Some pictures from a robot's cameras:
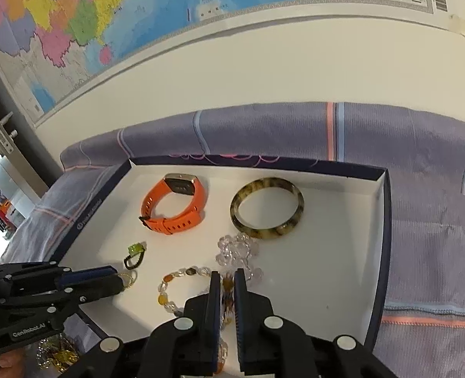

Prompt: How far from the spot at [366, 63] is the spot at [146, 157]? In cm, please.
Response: 27cm.

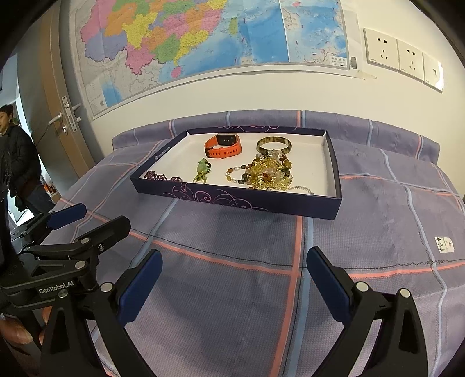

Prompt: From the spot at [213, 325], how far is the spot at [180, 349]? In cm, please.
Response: 4cm.

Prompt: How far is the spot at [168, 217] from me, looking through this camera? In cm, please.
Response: 22cm.

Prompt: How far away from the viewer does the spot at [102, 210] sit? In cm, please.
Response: 25cm.

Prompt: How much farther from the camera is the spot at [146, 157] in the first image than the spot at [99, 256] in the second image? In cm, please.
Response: 10cm.

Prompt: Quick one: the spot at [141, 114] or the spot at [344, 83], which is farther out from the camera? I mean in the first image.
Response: The spot at [141, 114].

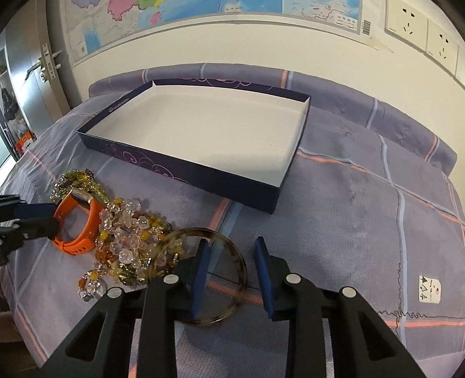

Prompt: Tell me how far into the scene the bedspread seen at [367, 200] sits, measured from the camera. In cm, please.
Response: 15cm.

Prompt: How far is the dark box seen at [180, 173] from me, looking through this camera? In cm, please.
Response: 16cm.

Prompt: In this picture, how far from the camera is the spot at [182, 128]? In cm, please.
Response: 22cm.

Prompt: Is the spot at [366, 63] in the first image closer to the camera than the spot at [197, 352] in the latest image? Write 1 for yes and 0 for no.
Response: 0

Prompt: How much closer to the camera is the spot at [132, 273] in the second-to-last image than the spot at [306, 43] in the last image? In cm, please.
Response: 16cm.

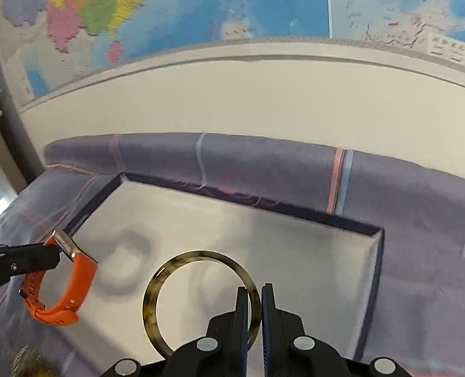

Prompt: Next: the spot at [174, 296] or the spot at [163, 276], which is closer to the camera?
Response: The spot at [163, 276].

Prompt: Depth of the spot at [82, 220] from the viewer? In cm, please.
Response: 26cm.

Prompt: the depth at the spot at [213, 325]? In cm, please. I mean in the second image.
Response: 12cm.

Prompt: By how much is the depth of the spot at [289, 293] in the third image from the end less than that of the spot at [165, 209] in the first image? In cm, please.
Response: 11cm.

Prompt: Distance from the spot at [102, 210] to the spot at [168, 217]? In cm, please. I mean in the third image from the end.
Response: 15cm.

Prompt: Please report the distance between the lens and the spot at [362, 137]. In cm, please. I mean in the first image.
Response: 21cm.

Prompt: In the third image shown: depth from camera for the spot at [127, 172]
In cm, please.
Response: 18cm.

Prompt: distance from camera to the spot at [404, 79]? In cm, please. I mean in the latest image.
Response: 18cm.

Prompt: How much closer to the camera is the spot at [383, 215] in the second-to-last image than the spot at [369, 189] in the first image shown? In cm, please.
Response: 3cm.

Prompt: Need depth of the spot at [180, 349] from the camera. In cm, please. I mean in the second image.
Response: 10cm.

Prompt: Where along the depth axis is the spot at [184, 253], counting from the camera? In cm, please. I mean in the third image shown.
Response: 12cm.

